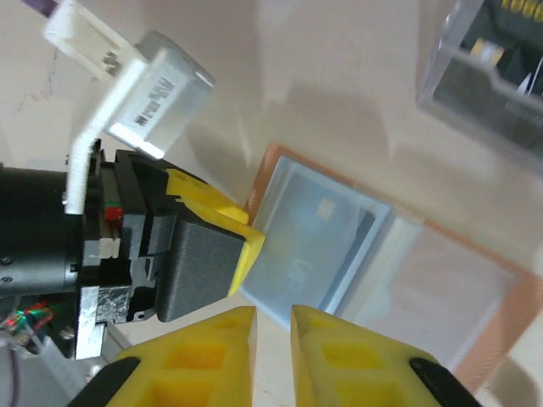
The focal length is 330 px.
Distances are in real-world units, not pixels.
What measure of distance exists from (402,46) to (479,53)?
0.152 ft

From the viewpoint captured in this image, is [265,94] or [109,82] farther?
[265,94]

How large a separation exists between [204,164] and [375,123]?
12.3 cm

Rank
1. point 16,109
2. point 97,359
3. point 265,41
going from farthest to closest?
point 16,109 → point 97,359 → point 265,41

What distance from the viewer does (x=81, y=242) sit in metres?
0.13

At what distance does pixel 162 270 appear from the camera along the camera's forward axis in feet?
0.51

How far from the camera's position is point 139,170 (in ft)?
0.57

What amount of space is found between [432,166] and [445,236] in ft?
0.12

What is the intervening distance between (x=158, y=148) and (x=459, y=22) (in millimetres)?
135

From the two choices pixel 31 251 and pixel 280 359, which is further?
pixel 280 359

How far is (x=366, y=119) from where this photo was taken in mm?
182

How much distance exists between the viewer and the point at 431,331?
17.4 cm

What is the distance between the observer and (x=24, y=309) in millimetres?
361

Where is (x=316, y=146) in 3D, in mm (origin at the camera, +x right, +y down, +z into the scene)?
(27, -34, 198)

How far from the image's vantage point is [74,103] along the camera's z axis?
0.32 meters

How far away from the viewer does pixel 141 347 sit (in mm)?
68

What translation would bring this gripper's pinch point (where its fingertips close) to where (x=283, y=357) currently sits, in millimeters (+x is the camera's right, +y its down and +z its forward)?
(8, 69, 127)

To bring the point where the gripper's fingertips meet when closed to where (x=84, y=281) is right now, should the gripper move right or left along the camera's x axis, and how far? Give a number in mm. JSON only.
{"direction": "left", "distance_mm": 70}

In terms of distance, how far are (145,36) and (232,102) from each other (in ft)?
0.35

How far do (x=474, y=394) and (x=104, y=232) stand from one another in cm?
19.0

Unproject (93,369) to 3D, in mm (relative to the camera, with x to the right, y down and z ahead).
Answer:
(-177, 167, 332)

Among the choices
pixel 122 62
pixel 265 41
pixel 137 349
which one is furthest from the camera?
pixel 265 41

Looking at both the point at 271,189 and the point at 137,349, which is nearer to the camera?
the point at 137,349

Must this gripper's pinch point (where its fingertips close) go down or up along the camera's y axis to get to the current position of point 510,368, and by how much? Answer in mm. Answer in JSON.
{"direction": "down", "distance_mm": 45}

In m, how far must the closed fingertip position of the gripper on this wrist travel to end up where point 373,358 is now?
0.03

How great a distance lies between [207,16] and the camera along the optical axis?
0.23 m

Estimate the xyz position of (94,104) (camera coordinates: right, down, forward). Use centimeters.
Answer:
(-6.2, -3.5, 11.8)
